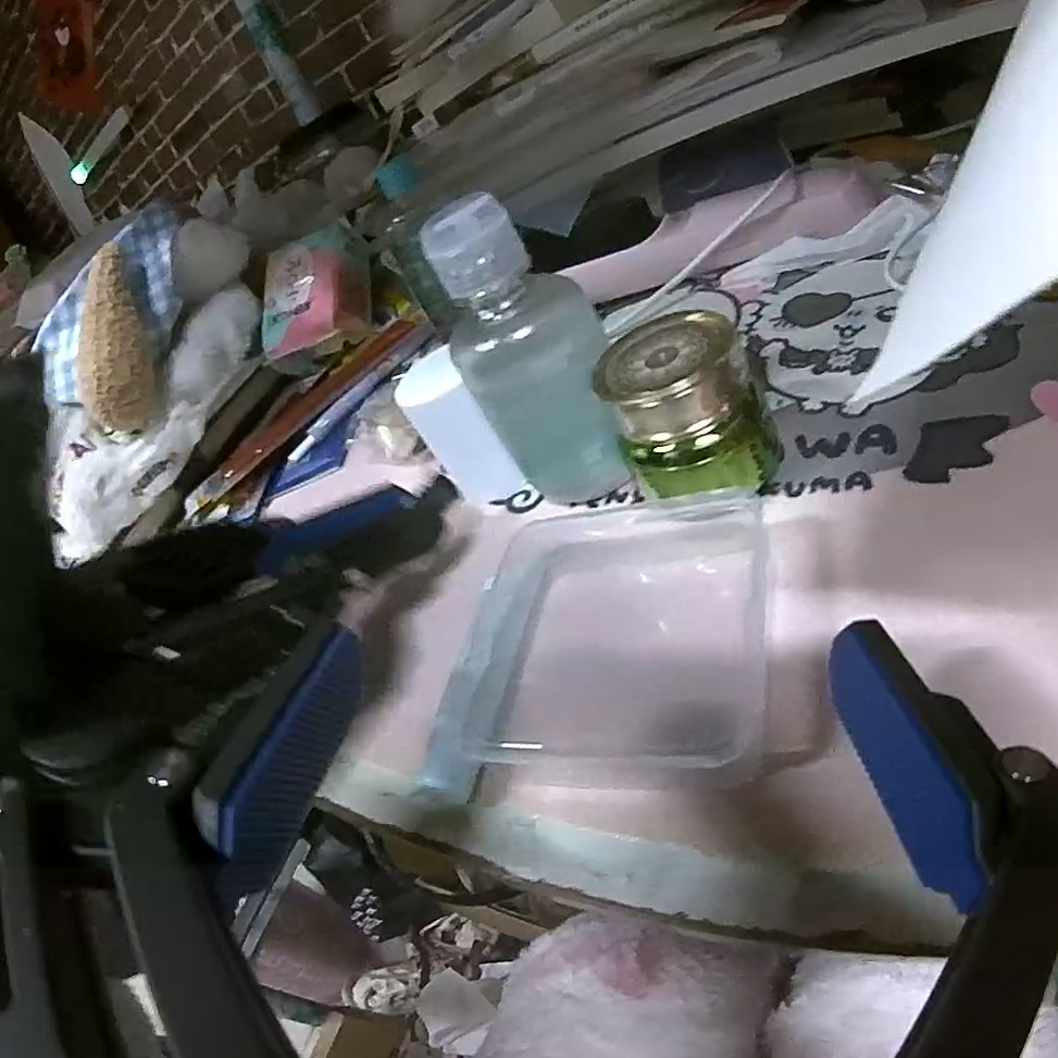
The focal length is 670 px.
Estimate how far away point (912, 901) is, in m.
0.096
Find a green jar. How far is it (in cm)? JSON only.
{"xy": [694, 422], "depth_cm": 18.1}
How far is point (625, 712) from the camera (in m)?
0.160
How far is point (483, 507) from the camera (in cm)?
25.6
